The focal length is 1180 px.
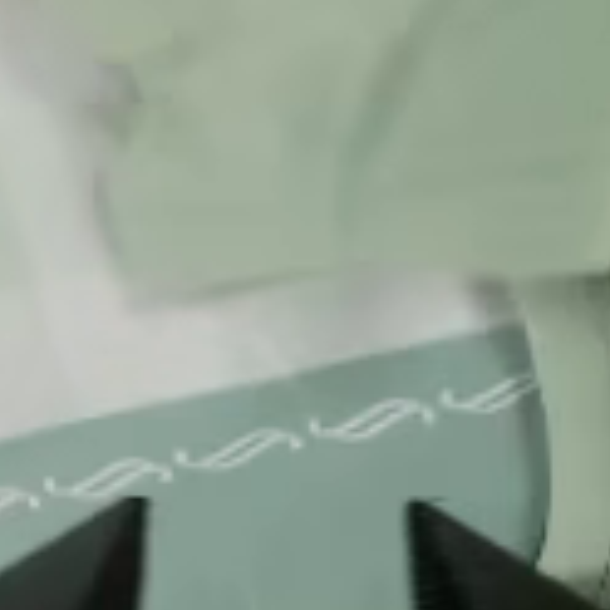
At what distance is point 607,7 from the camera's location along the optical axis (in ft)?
0.890

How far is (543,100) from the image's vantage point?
27.8cm

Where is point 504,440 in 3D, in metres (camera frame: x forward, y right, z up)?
(0.311, 0.053, -0.036)

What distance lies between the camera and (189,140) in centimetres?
27.3

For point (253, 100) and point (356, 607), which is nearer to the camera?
point (253, 100)

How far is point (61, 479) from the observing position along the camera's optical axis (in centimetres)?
30.3

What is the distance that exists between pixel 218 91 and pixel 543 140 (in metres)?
0.077

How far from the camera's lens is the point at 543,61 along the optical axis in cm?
27.4

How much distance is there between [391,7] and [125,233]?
8.0 cm

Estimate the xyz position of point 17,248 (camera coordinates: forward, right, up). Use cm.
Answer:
(27.9, -6.8, 1.3)

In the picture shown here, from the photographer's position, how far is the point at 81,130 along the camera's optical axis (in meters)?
0.270

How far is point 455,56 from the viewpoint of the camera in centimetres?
27.2

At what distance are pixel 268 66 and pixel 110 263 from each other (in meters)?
0.060

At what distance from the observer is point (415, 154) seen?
0.280 meters

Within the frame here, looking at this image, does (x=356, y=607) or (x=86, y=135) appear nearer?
(x=86, y=135)

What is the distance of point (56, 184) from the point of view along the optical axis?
0.274 metres

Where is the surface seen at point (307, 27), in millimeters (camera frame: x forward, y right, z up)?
(266, 1, 62)

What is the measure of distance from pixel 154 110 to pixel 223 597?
0.445ft

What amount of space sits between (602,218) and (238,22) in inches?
3.94
